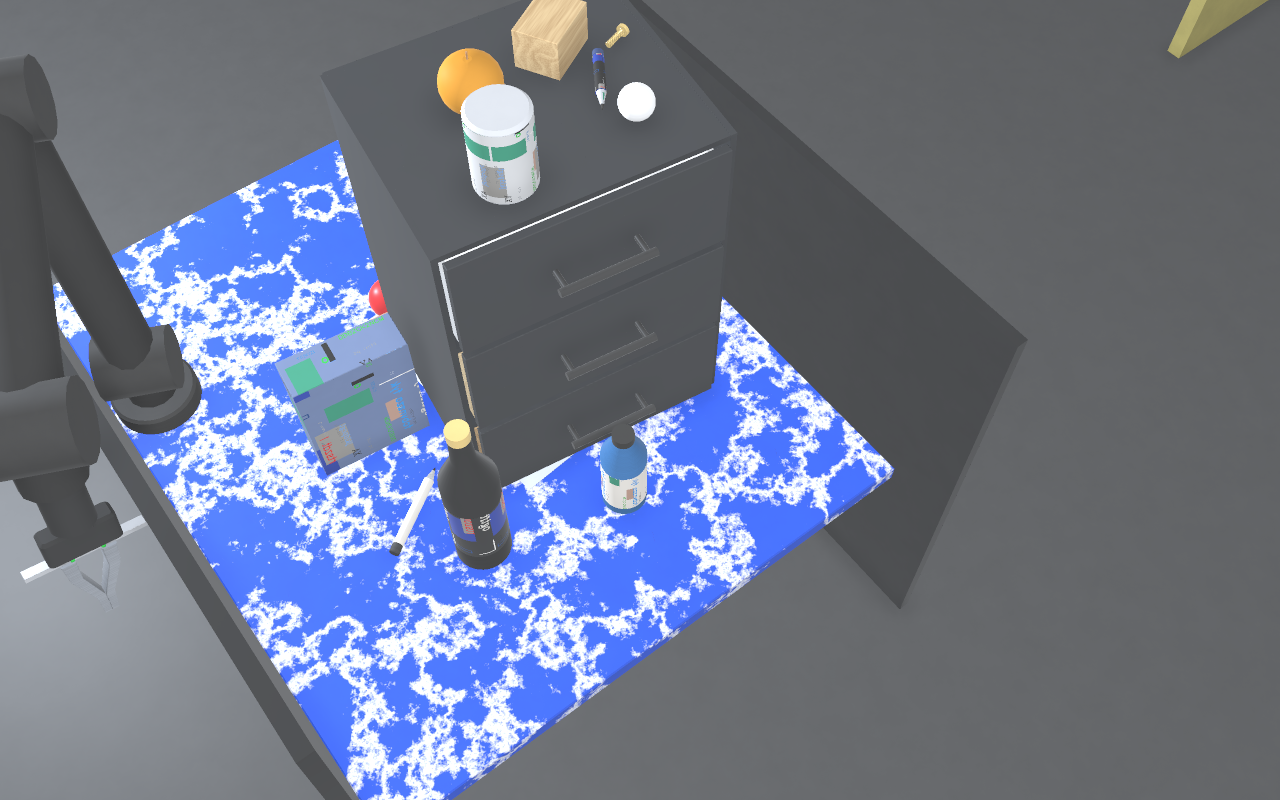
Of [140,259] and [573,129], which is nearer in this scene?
[573,129]

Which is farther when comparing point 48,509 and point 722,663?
point 722,663

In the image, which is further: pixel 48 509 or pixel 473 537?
pixel 473 537

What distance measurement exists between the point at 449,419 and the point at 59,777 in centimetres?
117.8

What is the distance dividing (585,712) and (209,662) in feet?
2.395

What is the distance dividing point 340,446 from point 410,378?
141 mm

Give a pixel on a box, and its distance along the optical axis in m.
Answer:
(355, 392), 1.636 m

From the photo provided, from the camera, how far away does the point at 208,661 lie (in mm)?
2391

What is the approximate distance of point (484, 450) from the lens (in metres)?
1.623

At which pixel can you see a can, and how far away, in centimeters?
[501,143], 125.7 centimeters

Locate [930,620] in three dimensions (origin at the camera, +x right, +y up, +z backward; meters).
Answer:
(0.568, -0.431, -2.436)

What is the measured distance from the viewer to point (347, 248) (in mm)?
1965

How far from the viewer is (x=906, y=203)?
300.8 cm

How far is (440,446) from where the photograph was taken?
5.816 ft

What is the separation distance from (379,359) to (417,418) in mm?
170

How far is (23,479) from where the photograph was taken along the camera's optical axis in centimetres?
124.0

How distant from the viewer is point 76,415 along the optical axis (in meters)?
1.228

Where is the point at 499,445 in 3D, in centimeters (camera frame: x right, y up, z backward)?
(-18.4, -6.0, -163.3)

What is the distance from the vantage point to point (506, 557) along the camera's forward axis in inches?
66.09
